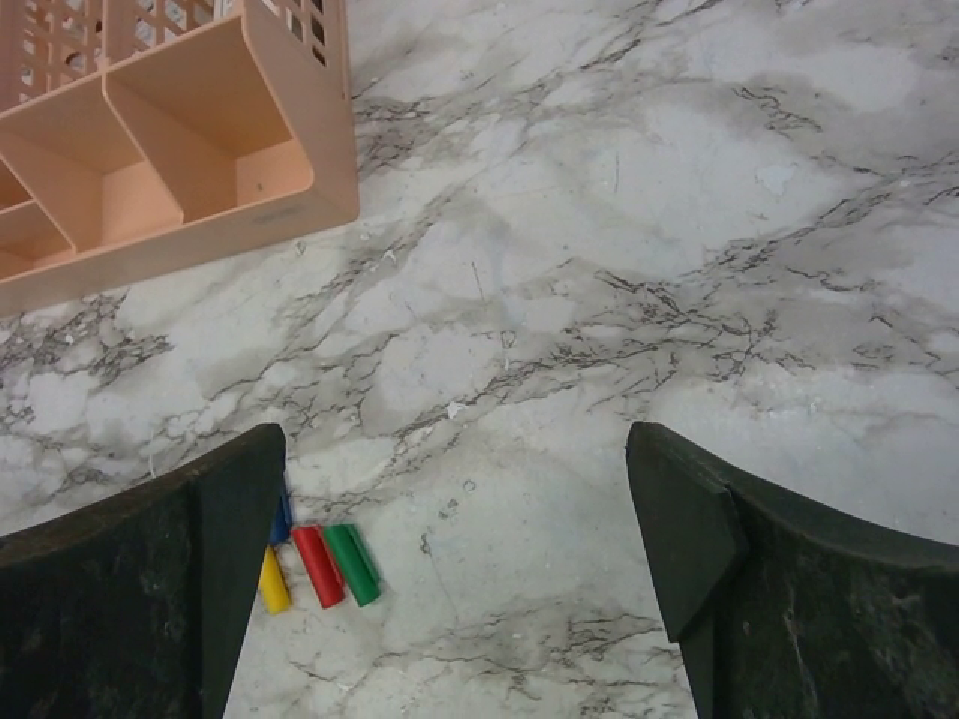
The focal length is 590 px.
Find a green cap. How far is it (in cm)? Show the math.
Position in the image: (345, 542)
Endpoints: (336, 526), (373, 600)
Size in pixels = √((373 − 336)² + (600 − 526)²) = 83 px
True size ≈ 3.9 cm
Depth = focal length × true size / size in pixels = 590 × 3.9 / 83 = 27.7 cm
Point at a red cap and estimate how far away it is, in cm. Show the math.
Position in the image: (321, 568)
Endpoints: (304, 527), (335, 602)
Size in pixels = √((335 − 304)² + (602 − 527)²) = 81 px
True size ≈ 3.9 cm
Depth = focal length × true size / size in pixels = 590 × 3.9 / 81 = 28.4 cm
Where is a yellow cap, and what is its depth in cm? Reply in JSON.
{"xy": [274, 592], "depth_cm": 29.6}
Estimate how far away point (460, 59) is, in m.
0.32
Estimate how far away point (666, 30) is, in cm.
28.0
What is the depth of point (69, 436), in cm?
37.1
